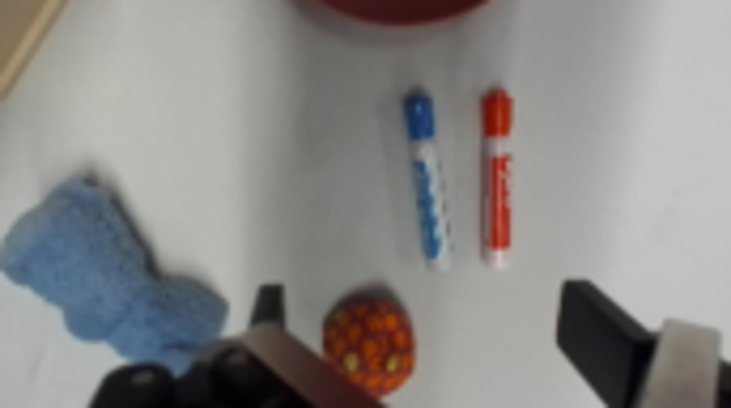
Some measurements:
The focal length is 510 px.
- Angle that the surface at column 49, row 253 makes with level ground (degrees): 21 degrees
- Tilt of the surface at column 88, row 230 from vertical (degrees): 29 degrees
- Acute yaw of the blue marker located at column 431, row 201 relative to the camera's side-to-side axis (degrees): 81 degrees
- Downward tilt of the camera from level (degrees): 75 degrees
